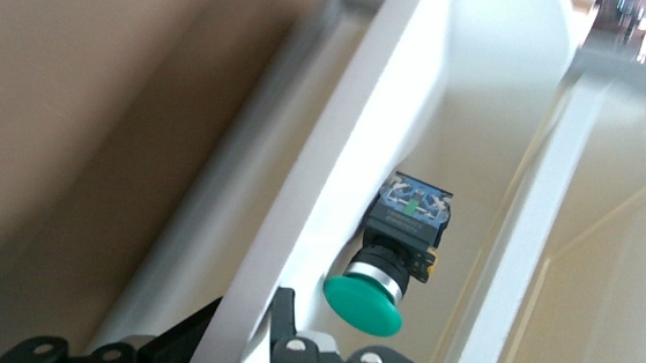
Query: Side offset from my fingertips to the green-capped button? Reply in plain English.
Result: The side-to-side move that centers the gripper on the green-capped button is 4.6 centimetres right.
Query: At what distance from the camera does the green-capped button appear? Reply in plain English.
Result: In camera coordinates, the green-capped button has a depth of 20.4 centimetres.
